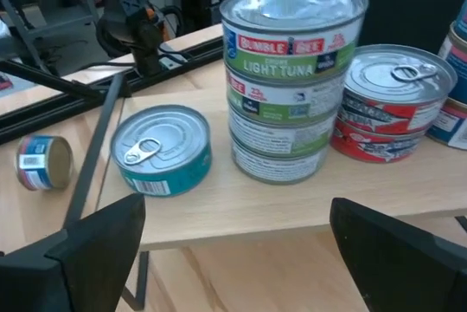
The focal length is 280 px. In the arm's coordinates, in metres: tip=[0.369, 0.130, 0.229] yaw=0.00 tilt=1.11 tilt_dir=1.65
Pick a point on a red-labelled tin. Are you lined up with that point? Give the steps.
Red-labelled tin: at (390, 104)
Spot straight below the gripper: below the image
Gap right in the image ~ 0.108 m
Gap up in the image ~ 0.099 m
Image right, in the arm's axes = (cos(yaw), sin(yaw)) = (cos(0.00), sin(0.00)) = (1.000, 0.000)
Image up, in the arm's axes = (-sin(yaw), cos(yaw)) = (0.000, 1.000)
Move = gap right * image right + gap up * image up = 0.108 * (1.000, 0.000) + 0.099 * (0.000, 1.000) = (0.108, 0.099) m
New position = tip + move = (0.369, 0.130) + (0.108, 0.099) = (0.477, 0.229) m
Length of the move = sqrt(0.108**2 + 0.099**2) = 0.147 m
Lined up (within 0.02 m)? 0.147 >= 0.02, so no
